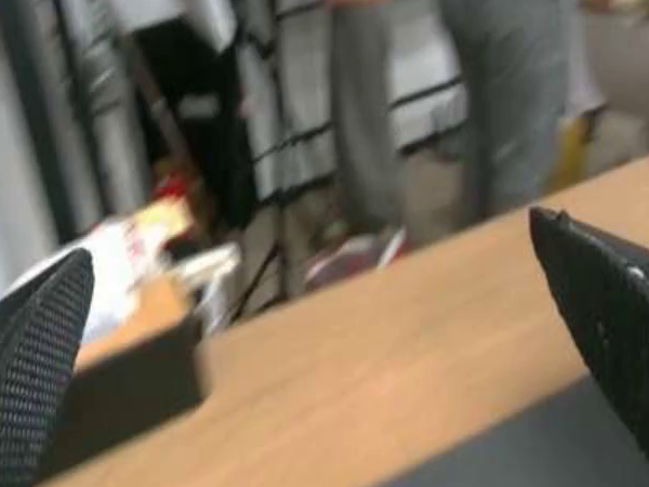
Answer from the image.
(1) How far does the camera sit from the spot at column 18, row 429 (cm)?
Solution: I'd say 8.3 cm.
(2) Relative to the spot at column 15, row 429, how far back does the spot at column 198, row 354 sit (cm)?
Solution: Depth difference is 40.3 cm.
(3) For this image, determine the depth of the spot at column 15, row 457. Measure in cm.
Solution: Approximately 8.2 cm.
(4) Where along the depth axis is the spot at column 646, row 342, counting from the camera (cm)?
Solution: I'd estimate 9.1 cm.
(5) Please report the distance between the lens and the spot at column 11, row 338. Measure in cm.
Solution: Maybe 8.2 cm.
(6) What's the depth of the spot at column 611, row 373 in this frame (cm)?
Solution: Maybe 10.1 cm.
